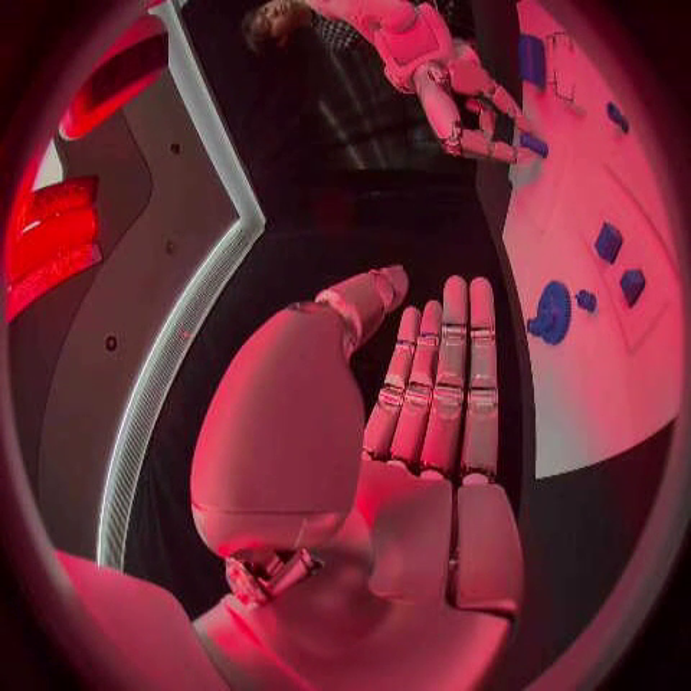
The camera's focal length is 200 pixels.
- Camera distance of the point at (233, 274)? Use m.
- It's roughly 1.456 m from the lens.
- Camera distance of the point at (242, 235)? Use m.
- It's roughly 1.490 m from the lens.
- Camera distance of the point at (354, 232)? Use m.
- It's roughly 1.102 m from the lens.
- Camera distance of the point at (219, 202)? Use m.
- It's roughly 1.251 m from the lens.
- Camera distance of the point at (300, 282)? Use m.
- It's roughly 1.115 m from the lens.
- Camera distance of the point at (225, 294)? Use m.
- It's roughly 1.368 m from the lens.
